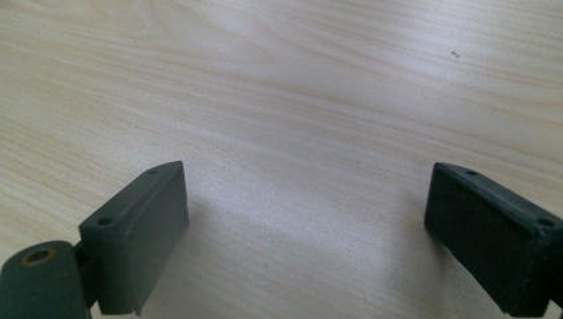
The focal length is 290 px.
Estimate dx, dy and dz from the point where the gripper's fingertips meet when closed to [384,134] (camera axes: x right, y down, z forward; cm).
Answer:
(3.3, -1.6, 0.6)

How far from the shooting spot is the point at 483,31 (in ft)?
0.488

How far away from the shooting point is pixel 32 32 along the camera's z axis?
0.485 feet

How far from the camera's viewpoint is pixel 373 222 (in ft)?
0.331

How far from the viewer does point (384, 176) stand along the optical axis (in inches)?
4.30

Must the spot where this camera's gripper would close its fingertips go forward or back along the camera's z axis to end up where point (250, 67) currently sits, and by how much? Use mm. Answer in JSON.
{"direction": "forward", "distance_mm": 24}

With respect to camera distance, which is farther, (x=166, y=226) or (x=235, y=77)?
(x=235, y=77)

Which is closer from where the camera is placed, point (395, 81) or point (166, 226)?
point (166, 226)

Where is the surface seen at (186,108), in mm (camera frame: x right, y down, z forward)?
(-41, -22, 124)

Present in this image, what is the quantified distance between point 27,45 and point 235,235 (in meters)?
0.145

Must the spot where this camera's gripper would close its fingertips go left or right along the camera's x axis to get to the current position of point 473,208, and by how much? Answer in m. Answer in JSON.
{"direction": "right", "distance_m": 0.039}

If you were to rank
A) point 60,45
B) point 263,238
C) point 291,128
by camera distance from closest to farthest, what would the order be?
point 263,238
point 291,128
point 60,45

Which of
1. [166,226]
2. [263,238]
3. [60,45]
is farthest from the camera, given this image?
[60,45]

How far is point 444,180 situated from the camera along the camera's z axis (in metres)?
0.080

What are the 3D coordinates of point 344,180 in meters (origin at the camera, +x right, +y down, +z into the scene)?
(0.024, 0.008, 0.108)

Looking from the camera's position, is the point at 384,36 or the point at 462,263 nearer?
the point at 462,263

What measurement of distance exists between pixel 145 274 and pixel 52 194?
0.070 meters

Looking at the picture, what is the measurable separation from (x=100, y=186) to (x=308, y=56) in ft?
0.346

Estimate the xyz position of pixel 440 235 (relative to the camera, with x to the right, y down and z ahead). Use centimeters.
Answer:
(5.0, 2.4, 9.1)

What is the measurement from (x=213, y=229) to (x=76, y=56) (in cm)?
11.4

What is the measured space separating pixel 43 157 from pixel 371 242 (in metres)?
0.128

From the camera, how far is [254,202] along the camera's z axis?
104 mm

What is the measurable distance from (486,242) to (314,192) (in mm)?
53

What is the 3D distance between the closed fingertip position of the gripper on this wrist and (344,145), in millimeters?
21

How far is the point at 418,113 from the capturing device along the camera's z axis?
123 mm

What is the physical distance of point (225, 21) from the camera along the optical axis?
5.96 inches

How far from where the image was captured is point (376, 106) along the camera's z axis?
12.5 cm
